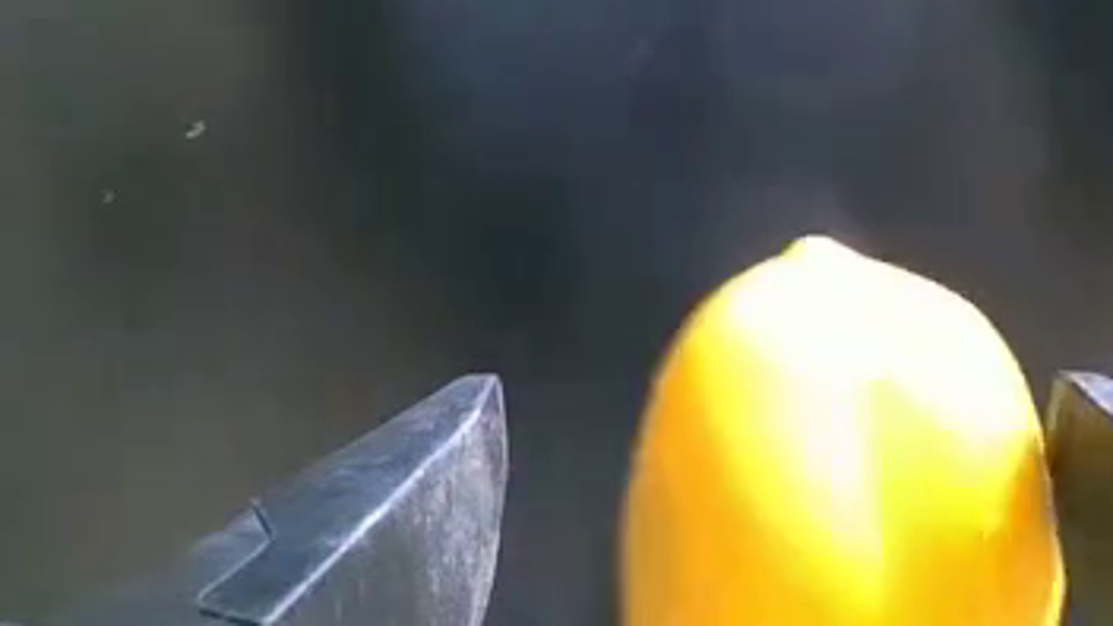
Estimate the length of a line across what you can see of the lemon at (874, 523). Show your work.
True size ≈ 4.5 cm
Edge pixels: (624, 523), (1051, 523)
Size in pixels = 1051 − 624 = 427 px
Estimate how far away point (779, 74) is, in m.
0.19
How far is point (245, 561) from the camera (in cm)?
6.6
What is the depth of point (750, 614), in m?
0.10
